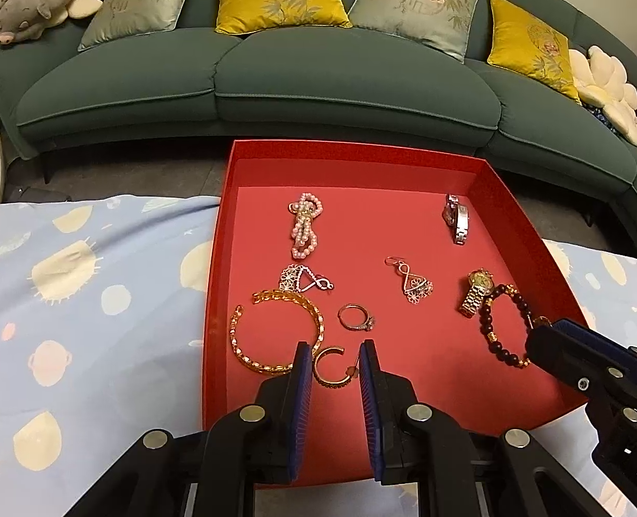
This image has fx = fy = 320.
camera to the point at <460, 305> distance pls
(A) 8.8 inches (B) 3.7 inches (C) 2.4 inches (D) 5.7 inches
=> (A)
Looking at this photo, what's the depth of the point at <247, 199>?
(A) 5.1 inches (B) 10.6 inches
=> (B)
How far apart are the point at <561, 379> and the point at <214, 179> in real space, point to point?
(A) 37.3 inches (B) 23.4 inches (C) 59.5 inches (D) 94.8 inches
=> (A)
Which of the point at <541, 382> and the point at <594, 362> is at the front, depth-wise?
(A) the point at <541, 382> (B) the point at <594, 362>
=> (B)
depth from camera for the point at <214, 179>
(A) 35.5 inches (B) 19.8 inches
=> (A)
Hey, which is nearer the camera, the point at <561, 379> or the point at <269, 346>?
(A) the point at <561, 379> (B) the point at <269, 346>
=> (A)
